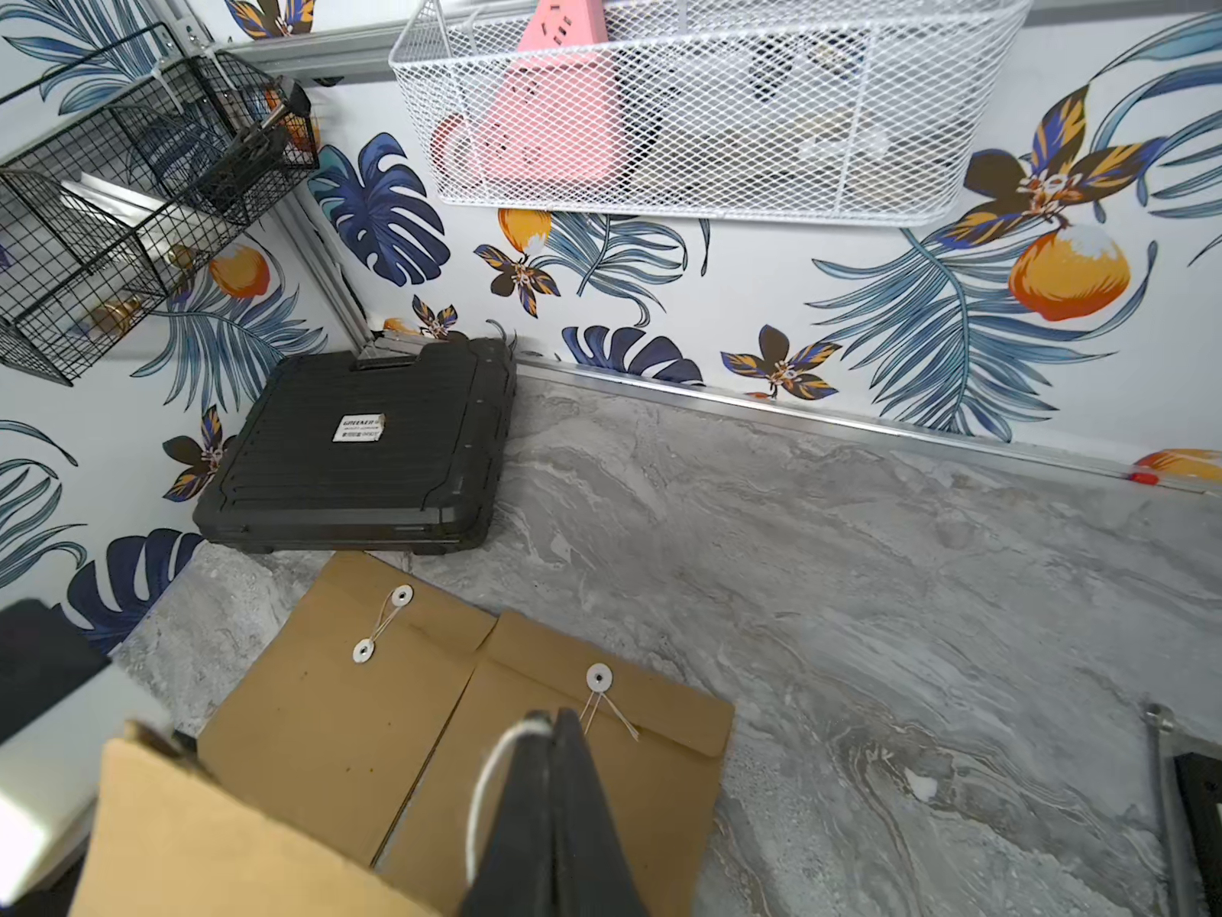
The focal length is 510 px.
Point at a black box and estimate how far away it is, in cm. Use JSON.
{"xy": [402, 491], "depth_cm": 57.5}
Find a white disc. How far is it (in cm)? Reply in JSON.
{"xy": [600, 676], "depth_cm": 48.9}
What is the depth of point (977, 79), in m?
0.27
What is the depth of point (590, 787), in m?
0.07
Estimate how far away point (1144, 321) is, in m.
0.43
